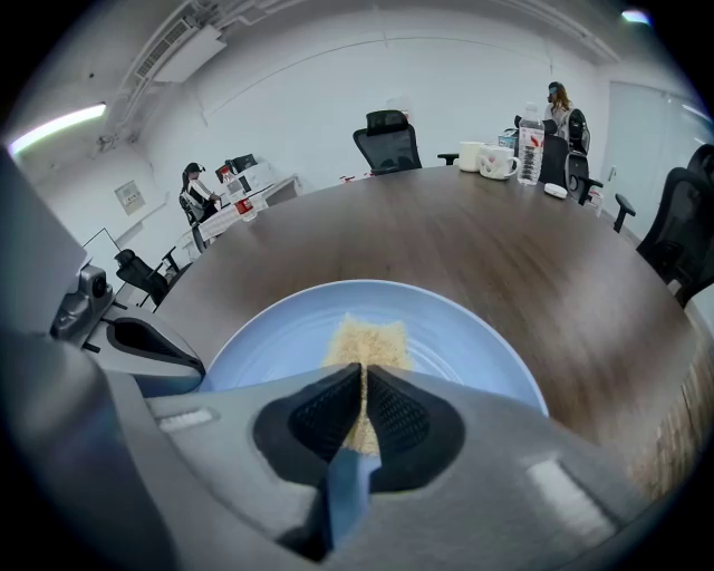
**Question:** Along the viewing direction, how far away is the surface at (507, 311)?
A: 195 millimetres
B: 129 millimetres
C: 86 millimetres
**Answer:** B

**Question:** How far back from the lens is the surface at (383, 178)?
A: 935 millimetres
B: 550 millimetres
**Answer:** B

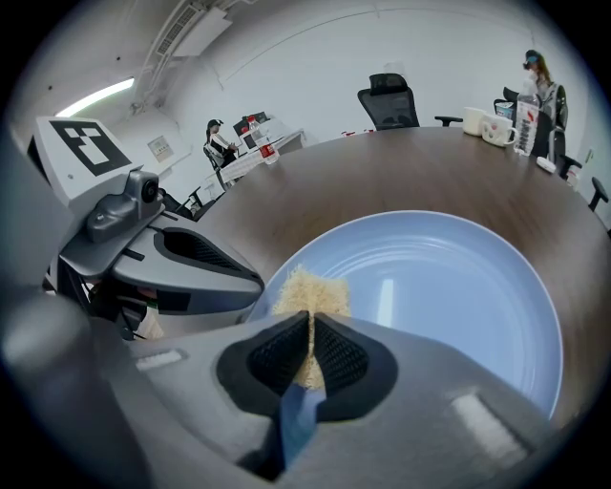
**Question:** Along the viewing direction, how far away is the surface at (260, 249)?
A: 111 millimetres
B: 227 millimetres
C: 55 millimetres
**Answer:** B

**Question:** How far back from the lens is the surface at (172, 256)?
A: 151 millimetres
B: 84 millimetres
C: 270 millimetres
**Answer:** B

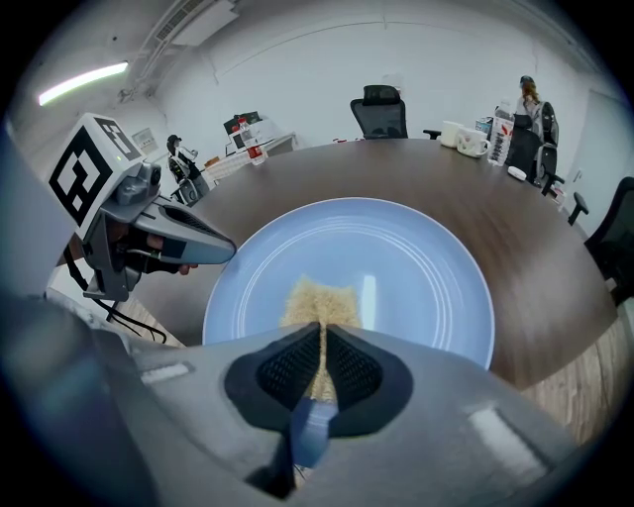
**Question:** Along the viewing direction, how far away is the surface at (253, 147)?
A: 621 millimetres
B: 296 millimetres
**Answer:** A

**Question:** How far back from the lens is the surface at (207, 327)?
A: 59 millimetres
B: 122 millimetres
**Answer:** B

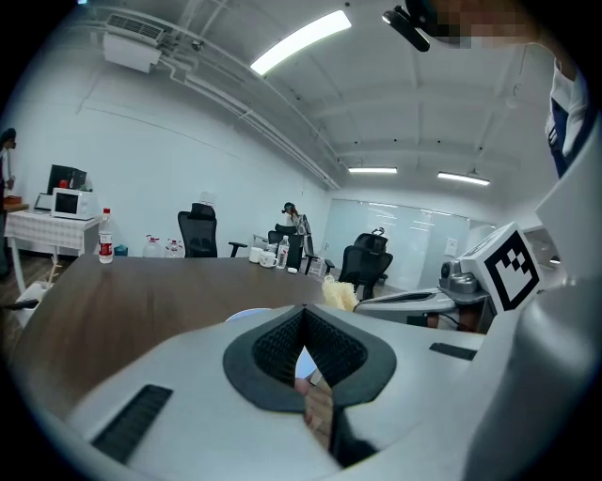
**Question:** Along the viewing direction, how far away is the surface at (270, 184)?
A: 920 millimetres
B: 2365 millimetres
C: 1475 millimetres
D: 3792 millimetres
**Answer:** D

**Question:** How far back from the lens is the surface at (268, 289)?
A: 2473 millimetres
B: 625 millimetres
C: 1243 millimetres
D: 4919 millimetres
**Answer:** B

